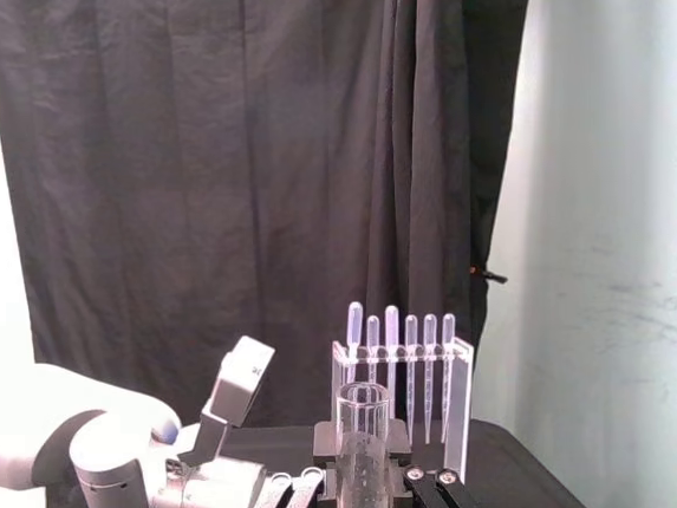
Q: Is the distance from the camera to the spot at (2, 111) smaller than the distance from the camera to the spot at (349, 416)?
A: nope
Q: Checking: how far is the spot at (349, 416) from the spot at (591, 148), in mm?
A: about 1015mm
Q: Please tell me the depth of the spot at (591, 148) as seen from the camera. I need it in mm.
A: about 974mm
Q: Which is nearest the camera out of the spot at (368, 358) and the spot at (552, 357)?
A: the spot at (368, 358)
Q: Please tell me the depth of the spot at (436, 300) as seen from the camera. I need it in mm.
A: about 868mm
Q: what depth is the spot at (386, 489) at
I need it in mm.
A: about 142mm
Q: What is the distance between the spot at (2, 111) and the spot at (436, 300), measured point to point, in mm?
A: about 1115mm
